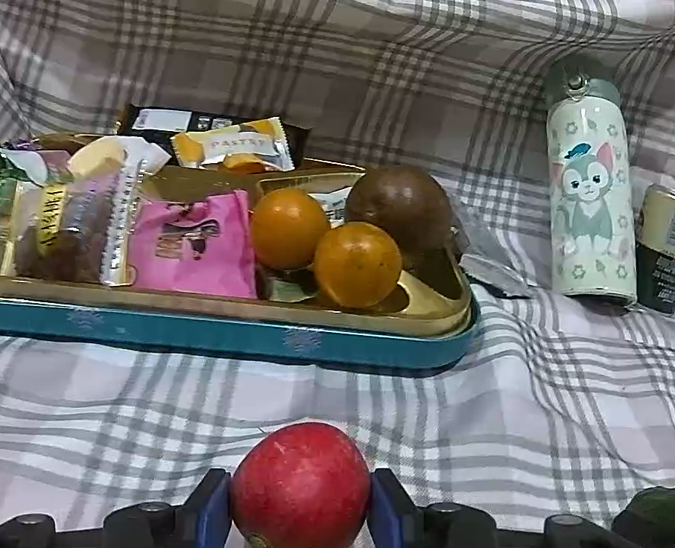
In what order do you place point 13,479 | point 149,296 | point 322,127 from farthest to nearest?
point 322,127 > point 149,296 > point 13,479

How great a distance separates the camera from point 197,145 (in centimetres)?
36.7

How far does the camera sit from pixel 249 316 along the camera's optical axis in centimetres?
24.2

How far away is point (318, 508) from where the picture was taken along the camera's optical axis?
0.127 m

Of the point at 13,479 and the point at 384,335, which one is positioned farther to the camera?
the point at 384,335

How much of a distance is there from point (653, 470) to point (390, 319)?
0.155 metres

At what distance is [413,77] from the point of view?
419 mm

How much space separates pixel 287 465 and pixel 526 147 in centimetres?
38.2

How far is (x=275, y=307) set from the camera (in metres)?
0.241

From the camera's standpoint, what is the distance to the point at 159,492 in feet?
0.589

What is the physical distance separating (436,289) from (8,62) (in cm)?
35.5

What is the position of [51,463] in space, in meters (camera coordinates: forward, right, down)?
(0.179, -0.107, 0.068)

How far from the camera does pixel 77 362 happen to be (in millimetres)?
227

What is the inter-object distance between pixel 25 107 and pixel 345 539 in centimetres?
40.1

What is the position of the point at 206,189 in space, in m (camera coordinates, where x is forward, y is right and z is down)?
(0.299, -0.071, -0.048)

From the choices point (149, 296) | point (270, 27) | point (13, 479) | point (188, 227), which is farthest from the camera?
point (270, 27)

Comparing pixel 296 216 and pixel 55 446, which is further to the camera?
pixel 296 216

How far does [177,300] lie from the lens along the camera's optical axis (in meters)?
0.237

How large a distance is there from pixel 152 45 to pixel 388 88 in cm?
18.5

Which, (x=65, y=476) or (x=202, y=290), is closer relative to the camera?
(x=65, y=476)

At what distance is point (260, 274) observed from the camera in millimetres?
267

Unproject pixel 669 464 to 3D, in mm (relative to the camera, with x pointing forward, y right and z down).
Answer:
(239, 175, 92)

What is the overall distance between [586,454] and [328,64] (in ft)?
1.067
